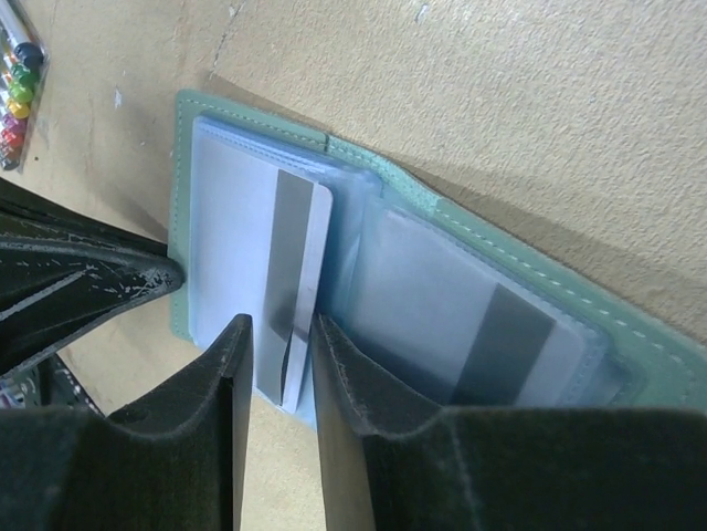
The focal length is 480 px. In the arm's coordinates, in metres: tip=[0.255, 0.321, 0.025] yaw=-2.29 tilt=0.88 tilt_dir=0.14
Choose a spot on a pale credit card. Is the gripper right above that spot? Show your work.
Pale credit card: pixel (251, 232)
Spot straight below the gripper: (289, 318)
Error right in the image ≈ -0.015 m
Error up in the image ≈ 0.025 m
Image right, in the arm's axes = (cos(yaw), sin(yaw)) = (cos(-2.29), sin(-2.29)) = (-0.659, -0.752)
Image up, in the arm's axes = (-sin(yaw), cos(yaw)) = (0.752, -0.659)
Move = error right · image right + error up · image up = -0.015 · (-0.659, -0.752) + 0.025 · (0.752, -0.659) = (0.029, -0.005) m
Goal = tip + move = (0.255, 0.321) + (0.029, -0.005) = (0.284, 0.316) m
Distance to move = √(0.029² + (-0.005)²) = 0.029 m
Lined up (within 0.02 m)? 0.029 ≥ 0.02, so no
